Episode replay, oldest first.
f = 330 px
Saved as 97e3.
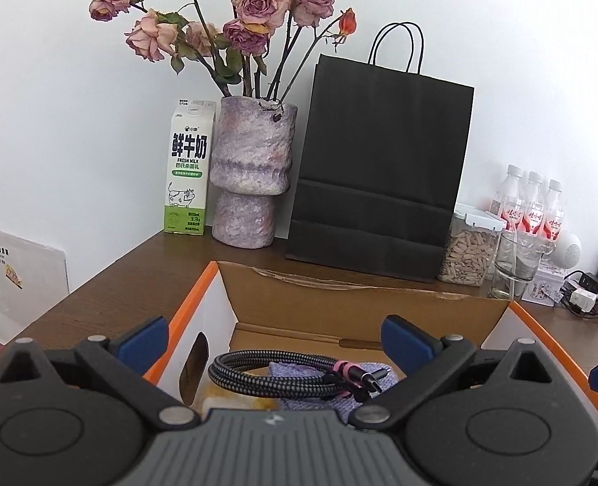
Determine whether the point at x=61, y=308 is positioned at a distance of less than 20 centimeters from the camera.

no

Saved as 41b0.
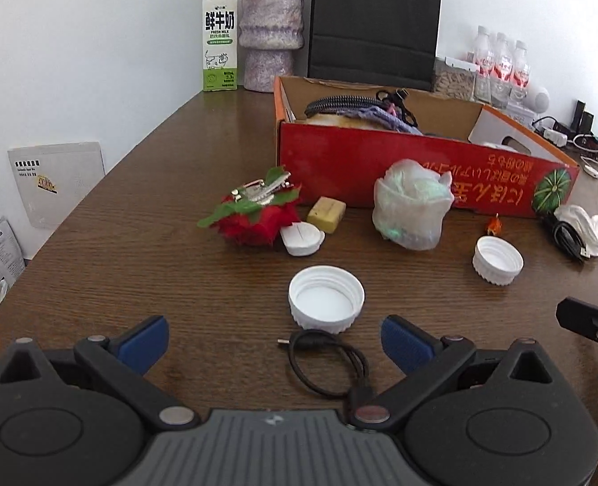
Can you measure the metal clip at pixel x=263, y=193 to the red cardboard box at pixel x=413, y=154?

12.3 centimeters

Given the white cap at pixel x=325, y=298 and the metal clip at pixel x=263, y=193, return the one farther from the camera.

the metal clip

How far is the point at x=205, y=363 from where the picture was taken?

15.6 centimeters

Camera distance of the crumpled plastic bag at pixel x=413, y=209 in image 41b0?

21.2 centimeters

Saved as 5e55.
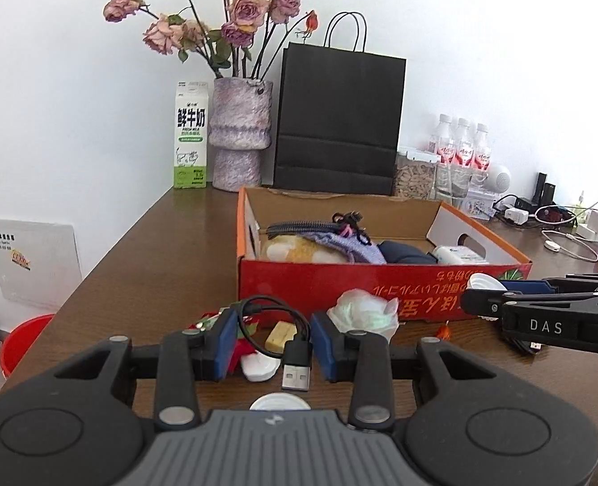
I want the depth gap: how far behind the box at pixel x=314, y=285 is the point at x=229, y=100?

33.5 centimeters

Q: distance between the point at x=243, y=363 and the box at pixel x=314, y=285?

8.8 centimeters

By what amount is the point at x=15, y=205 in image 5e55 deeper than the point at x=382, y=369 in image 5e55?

68.1 centimeters

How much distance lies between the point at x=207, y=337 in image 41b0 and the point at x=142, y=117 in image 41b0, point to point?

79.2 centimeters

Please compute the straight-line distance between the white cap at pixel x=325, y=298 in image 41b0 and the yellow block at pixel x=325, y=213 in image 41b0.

8.7 centimeters

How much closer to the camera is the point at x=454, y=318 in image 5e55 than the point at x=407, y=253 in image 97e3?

19.3 centimeters

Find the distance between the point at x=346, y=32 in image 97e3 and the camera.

34.3 centimeters

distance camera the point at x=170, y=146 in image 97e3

51.1 centimeters

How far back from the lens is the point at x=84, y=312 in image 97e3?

29.8 centimeters

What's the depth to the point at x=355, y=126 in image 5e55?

66.3 centimeters

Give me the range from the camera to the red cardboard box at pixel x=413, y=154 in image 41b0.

24.8 centimeters

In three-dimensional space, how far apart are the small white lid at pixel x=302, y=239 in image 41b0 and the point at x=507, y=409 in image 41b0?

17.8 centimeters

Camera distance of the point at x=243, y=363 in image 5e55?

23.8 centimeters

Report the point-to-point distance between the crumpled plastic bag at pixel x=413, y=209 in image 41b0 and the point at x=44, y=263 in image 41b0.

26.8 centimeters

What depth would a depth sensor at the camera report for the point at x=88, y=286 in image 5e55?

31.6 centimeters

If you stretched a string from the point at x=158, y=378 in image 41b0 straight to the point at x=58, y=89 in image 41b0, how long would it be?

95.9 centimeters

